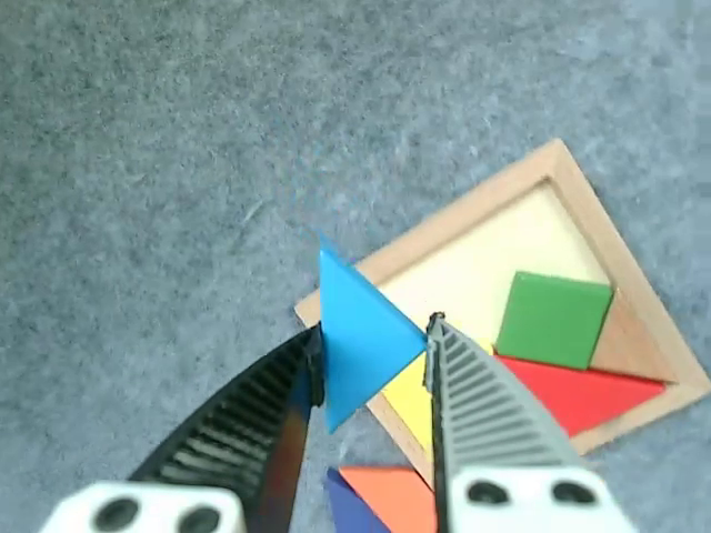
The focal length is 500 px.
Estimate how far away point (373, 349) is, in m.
0.125
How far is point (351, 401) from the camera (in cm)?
12.9
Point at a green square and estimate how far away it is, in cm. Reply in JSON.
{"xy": [552, 320], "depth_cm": 19.5}
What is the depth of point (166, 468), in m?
0.081
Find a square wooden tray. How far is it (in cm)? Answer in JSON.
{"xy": [444, 217], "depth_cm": 19.4}
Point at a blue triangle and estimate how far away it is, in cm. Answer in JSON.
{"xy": [361, 333], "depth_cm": 12.5}
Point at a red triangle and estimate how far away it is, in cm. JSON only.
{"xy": [577, 394], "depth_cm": 20.2}
